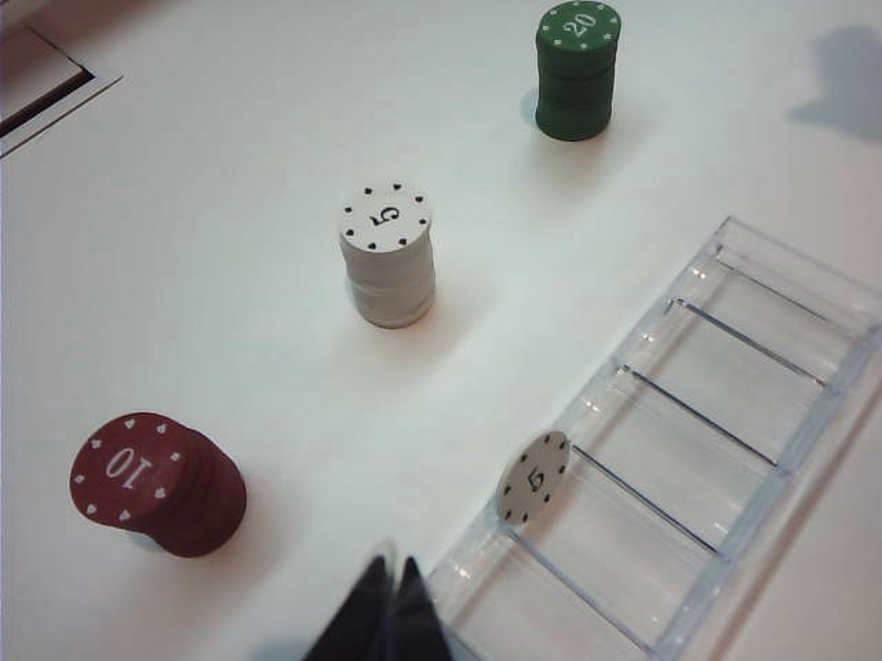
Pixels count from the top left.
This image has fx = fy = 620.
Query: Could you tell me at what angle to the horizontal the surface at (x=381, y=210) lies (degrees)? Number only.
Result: 0
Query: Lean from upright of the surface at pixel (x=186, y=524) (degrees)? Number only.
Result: 1
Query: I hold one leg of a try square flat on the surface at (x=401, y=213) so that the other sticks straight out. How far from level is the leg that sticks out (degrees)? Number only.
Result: 90
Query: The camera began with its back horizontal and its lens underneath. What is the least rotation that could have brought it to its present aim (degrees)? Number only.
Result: 31
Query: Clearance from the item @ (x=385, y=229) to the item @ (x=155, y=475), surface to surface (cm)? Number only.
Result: 8.2
